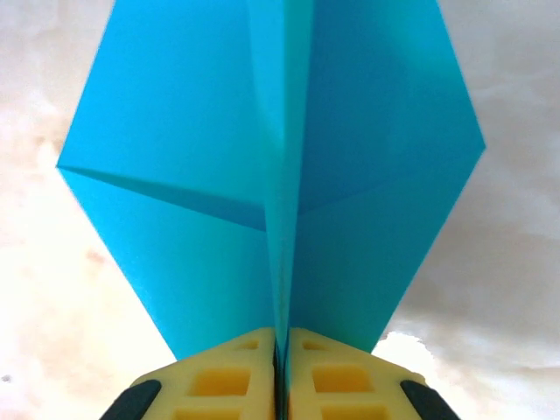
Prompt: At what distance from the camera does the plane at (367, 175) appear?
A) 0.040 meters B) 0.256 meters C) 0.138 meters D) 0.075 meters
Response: D

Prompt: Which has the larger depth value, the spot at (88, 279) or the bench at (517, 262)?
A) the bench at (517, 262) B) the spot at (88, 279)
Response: B

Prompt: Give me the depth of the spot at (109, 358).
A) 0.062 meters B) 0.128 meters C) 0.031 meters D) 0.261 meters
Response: B

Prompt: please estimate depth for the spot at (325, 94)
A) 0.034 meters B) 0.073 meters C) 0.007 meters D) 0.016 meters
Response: B

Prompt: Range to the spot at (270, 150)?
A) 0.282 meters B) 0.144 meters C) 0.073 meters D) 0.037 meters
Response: C

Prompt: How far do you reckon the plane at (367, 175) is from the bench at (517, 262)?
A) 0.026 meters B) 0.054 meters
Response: B

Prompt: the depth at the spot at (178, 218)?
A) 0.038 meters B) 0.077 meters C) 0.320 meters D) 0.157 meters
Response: B

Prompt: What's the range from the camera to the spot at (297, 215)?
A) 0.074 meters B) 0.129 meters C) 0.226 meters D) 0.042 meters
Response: A

